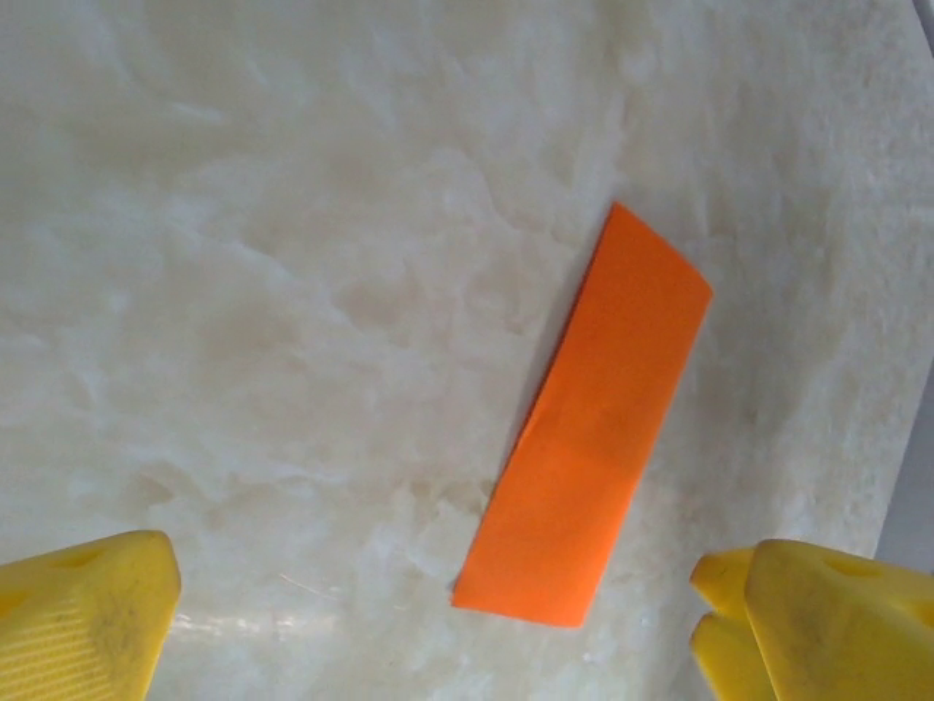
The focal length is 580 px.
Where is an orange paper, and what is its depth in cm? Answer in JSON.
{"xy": [552, 519], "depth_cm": 27.8}
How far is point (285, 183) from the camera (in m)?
0.174
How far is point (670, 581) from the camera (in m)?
0.359
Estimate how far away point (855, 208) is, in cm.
43.5
